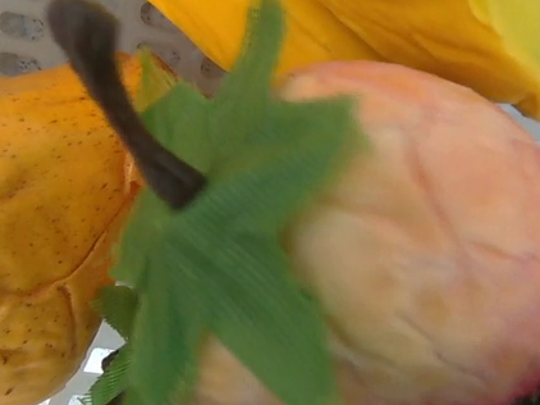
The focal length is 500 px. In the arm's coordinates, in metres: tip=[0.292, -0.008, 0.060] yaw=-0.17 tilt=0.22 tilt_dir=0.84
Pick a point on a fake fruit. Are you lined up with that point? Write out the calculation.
Fake fruit: pixel (425, 260)
Where the gripper would land: (350, 367)
Gap right in the picture ≈ 0.008 m
Gap up in the picture ≈ 0.031 m
Picture right, in the arm's axes = (cos(yaw), sin(yaw)) = (cos(-0.17), sin(-0.17)) = (0.986, -0.169)
Picture up, in the arm's axes = (-sin(yaw), cos(yaw)) = (0.169, 0.986)
Move = gap right × picture right + gap up × picture up = 0.008 × (0.986, -0.169) + 0.031 × (0.169, 0.986) = (0.013, 0.029) m
Goal = tip + move = (0.292, -0.008) + (0.013, 0.029) = (0.305, 0.021) m
Length of the move = √(0.013² + 0.029²) = 0.032 m
Lined up (within 0.02 m)? 0.032 ≥ 0.02, so no
